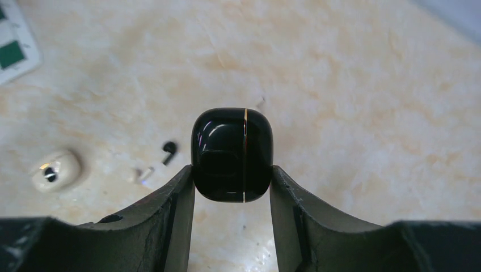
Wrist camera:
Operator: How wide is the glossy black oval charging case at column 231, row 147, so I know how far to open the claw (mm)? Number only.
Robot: 42
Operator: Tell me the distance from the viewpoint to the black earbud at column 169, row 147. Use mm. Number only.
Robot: 317
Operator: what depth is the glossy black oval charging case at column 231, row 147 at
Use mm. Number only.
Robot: 123
